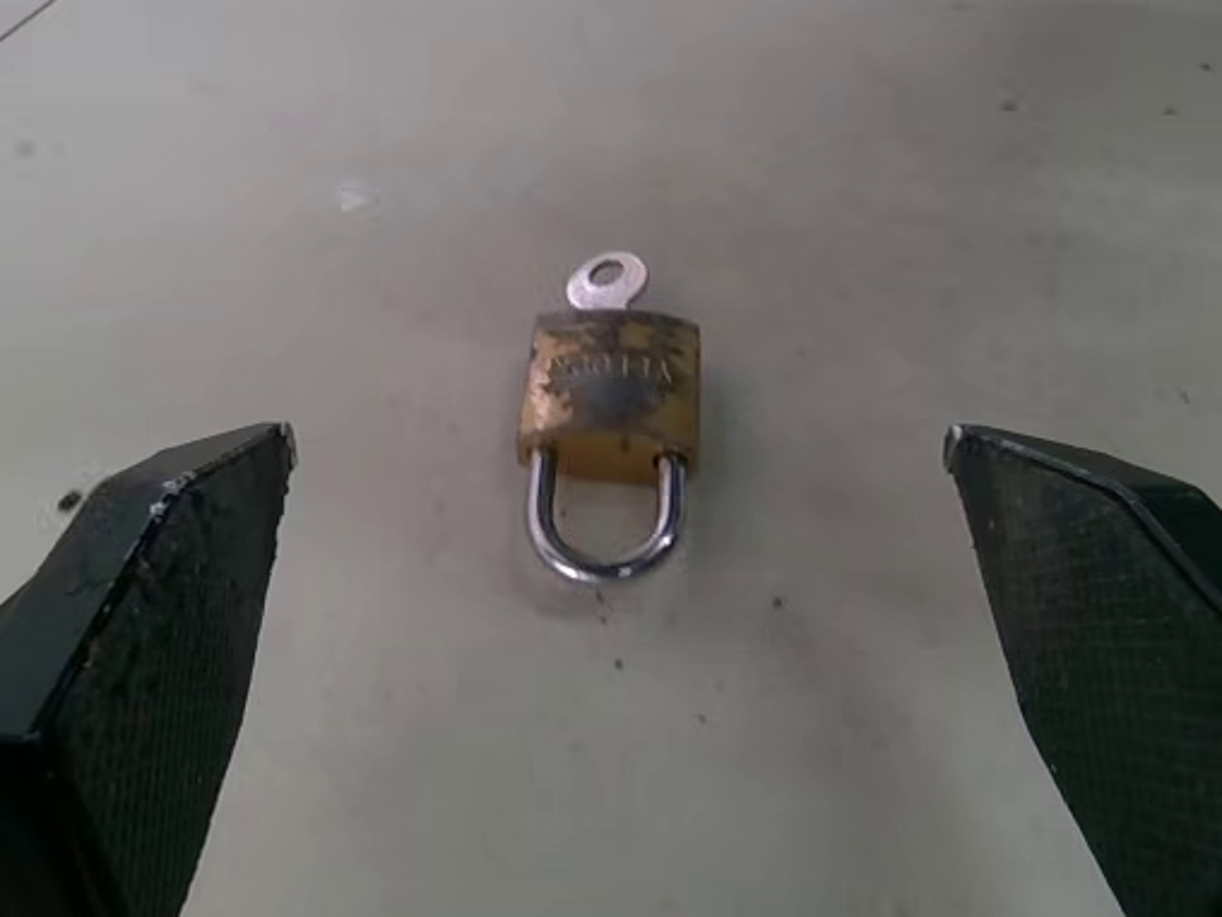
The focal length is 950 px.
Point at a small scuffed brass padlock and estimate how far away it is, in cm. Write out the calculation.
Position in the image: (612, 393)
Opposite edges: (524, 413), (697, 422)
Size in pixels = √((697 - 524)² + (422 - 413)²) = 173 px
Physical size ≈ 2.3 cm
Depth = focal length × physical size / size in pixels = 950 × 2.3 / 173 = 12.6 cm
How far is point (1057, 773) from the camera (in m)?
0.081
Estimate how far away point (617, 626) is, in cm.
11.2
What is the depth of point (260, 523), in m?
0.092
